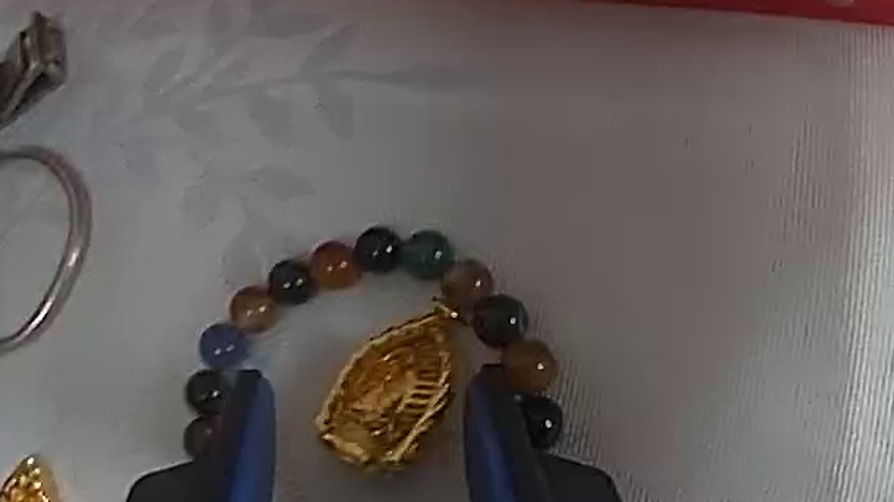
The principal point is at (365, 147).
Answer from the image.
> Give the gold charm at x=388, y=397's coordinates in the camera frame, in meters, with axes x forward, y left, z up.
0.132, -0.004, -0.035
